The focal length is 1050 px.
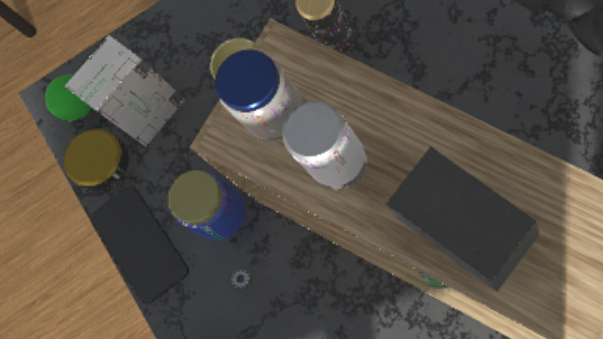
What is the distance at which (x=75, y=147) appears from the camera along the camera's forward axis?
1550mm

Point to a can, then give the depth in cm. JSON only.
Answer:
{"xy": [324, 144], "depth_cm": 107.7}

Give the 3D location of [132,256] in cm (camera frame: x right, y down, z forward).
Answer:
(-23.1, 12.0, 151.1)

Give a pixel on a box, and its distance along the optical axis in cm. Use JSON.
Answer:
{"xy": [125, 91], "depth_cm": 143.6}

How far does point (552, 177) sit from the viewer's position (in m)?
1.129

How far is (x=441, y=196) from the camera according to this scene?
1.085 meters

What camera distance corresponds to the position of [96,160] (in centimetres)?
153.6

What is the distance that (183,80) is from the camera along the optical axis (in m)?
1.576

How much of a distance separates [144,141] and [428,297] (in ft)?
1.545

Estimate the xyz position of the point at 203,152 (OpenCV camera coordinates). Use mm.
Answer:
(-111, -20, 1245)

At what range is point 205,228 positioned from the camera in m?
1.422

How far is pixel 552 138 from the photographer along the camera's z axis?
1407mm

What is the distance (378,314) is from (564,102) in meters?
0.386

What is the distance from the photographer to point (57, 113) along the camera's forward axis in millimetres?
1558
